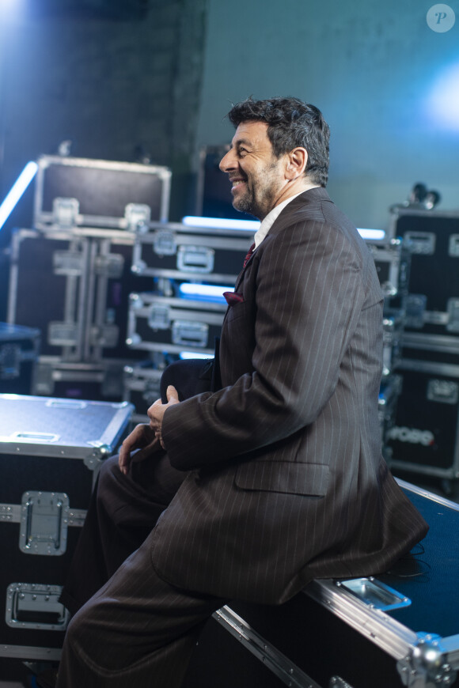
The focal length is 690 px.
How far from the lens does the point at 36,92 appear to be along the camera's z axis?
5.79 m

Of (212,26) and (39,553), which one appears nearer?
(39,553)

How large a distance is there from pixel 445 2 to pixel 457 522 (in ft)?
12.1

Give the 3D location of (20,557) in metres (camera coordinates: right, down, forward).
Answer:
(-0.61, 0.62, 1.99)

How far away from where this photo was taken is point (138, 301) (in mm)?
4027

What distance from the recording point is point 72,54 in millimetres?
5758

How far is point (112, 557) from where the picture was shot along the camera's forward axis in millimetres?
1747

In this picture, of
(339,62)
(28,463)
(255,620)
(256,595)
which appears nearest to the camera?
(256,595)

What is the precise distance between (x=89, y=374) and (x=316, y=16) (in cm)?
314

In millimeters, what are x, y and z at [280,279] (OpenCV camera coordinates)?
(95, -121, 1289)

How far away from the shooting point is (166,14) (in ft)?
18.2

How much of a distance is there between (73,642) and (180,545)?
12.2 inches

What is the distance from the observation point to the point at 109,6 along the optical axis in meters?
5.51

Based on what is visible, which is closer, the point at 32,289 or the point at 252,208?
the point at 252,208

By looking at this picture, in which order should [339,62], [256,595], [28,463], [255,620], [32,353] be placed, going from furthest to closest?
1. [339,62]
2. [32,353]
3. [28,463]
4. [255,620]
5. [256,595]

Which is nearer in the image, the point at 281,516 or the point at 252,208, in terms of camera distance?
the point at 281,516

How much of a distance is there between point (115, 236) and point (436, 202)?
2.12 metres

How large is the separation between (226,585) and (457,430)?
3133mm

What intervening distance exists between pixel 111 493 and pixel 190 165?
430 centimetres

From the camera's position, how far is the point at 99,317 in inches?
188

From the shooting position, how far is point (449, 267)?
4.14 m

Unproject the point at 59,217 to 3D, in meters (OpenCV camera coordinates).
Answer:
(-1.17, -0.87, 4.75)

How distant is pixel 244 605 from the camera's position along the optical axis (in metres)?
1.55
